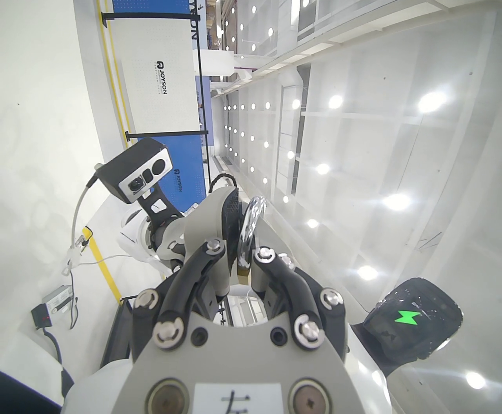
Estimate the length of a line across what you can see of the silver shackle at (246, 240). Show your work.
True size ≈ 4.7 cm
Edge pixels: (240, 266), (259, 196)
Size in the image = √((259 - 240)² + (266 - 196)²) = 73 px
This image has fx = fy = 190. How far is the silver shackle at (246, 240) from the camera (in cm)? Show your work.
Depth = focal length · true size / size in the image = 190 · 4.7 / 73 = 12.2 cm
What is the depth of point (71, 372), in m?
1.056
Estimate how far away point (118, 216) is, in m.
2.176
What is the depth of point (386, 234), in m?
4.060
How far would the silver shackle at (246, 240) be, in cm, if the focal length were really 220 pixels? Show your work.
Depth = focal length · true size / size in the image = 220 · 4.7 / 73 = 14.2 cm
